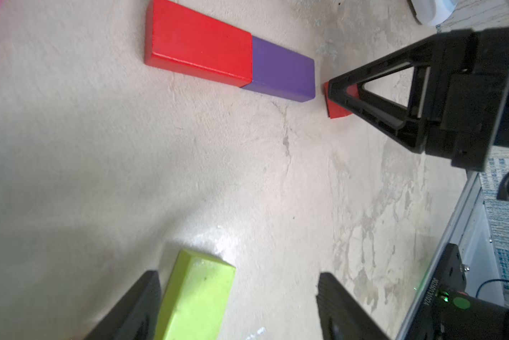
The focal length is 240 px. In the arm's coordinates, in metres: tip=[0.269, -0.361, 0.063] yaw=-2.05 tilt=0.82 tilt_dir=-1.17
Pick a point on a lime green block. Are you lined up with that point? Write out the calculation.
Lime green block: pixel (201, 280)
Spot straight below the gripper: (206, 262)
Gap right in the image ≈ -0.003 m
Gap up in the image ≈ -0.007 m
Image right, in the arm's axes = (cos(yaw), sin(yaw)) = (cos(-2.05), sin(-2.05)) = (-0.461, -0.887)
Image up, in the arm's axes = (-sin(yaw), cos(yaw)) = (0.887, -0.461)
Move = gap right × image right + gap up × image up = -0.003 × (-0.461, -0.887) + (-0.007) × (0.887, -0.461) = (-0.005, 0.006) m
New position = tip + move = (0.269, -0.361) + (-0.005, 0.006) = (0.264, -0.355) m
Distance to move = √((-0.005)² + 0.006²) = 0.008 m
Lined up (within 0.02 m)? 0.008 < 0.02, so yes
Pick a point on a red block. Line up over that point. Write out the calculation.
Red block: pixel (196, 46)
Spot straight below the gripper: (206, 262)
Gap right in the image ≈ -0.010 m
Gap up in the image ≈ 0.103 m
Image right, in the arm's axes = (cos(yaw), sin(yaw)) = (cos(-2.05), sin(-2.05)) = (-0.461, -0.887)
Image up, in the arm's axes = (-sin(yaw), cos(yaw)) = (0.887, -0.461)
Move = gap right × image right + gap up × image up = -0.010 × (-0.461, -0.887) + 0.103 × (0.887, -0.461) = (0.096, -0.039) m
New position = tip + move = (0.269, -0.361) + (0.096, -0.039) = (0.365, -0.400) m
Distance to move = √(0.096² + (-0.039)²) = 0.104 m
Lined up before moving (within 0.02 m)? 0.104 ≥ 0.02, so no
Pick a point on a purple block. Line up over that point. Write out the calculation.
Purple block: pixel (282, 70)
Spot straight below the gripper: (206, 262)
Gap right in the image ≈ 0.053 m
Gap up in the image ≈ 0.109 m
Image right, in the arm's axes = (cos(yaw), sin(yaw)) = (cos(-2.05), sin(-2.05)) = (-0.461, -0.887)
Image up, in the arm's axes = (-sin(yaw), cos(yaw)) = (0.887, -0.461)
Move = gap right × image right + gap up × image up = 0.053 × (-0.461, -0.887) + 0.109 × (0.887, -0.461) = (0.072, -0.097) m
New position = tip + move = (0.269, -0.361) + (0.072, -0.097) = (0.341, -0.458) m
Distance to move = √(0.072² + (-0.097)²) = 0.121 m
Lined up before moving (within 0.02 m)? 0.121 ≥ 0.02, so no
